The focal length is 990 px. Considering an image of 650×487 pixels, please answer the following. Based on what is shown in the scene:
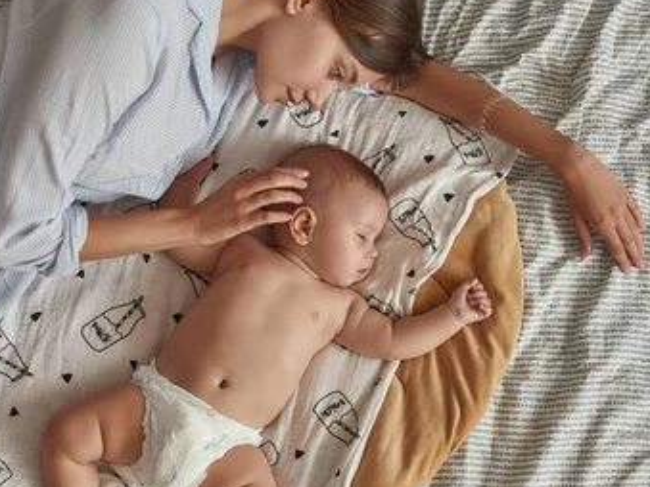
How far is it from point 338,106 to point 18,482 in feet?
2.64

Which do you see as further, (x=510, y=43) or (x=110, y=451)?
(x=510, y=43)

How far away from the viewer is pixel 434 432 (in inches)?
59.5

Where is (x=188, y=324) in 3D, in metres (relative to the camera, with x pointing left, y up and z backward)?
(0.21, -0.13, -1.55)

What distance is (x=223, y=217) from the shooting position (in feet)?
5.03

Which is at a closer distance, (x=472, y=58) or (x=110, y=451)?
(x=110, y=451)

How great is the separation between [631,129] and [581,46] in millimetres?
175

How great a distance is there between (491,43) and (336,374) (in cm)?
66

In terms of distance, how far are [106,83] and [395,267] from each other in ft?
1.82

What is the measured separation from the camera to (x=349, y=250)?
5.16 feet

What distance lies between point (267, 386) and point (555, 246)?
533mm

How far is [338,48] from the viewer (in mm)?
1462

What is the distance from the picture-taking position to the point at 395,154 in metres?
1.68

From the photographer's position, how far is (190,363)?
4.97 feet

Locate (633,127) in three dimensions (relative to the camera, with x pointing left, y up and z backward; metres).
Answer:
(-0.53, 0.20, -1.70)

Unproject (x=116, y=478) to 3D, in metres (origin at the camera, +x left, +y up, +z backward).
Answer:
(0.32, -0.36, -1.51)

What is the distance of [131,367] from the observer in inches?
62.8

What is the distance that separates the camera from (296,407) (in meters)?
1.55

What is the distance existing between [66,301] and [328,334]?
0.44m

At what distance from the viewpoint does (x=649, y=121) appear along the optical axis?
1.70m
